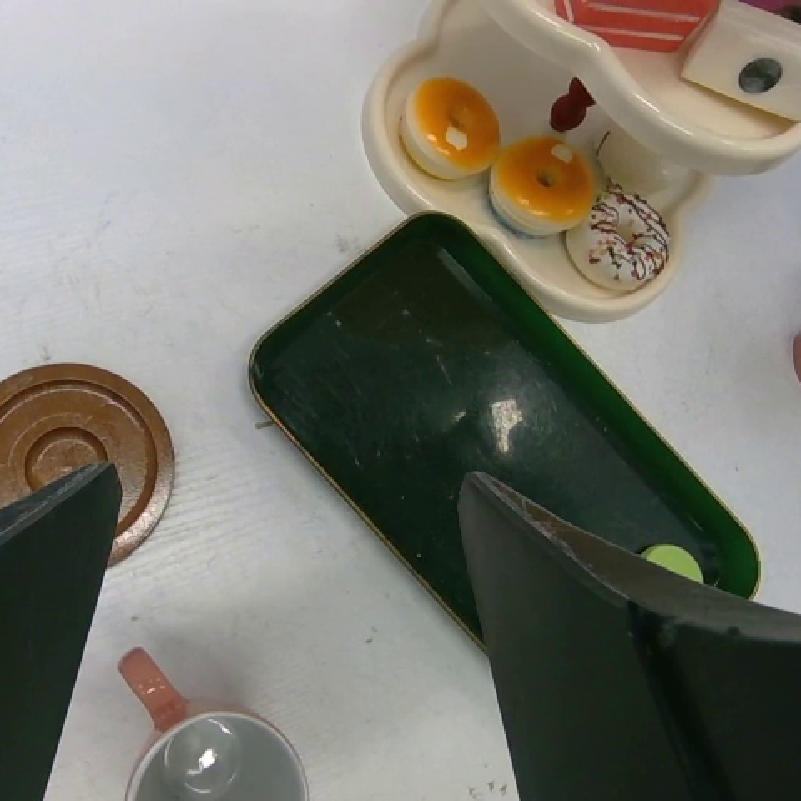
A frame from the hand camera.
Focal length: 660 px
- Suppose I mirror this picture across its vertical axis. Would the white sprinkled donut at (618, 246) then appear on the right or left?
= left
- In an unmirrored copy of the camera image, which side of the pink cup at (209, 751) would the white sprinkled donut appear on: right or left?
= right
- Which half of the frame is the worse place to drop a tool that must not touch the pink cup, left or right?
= left
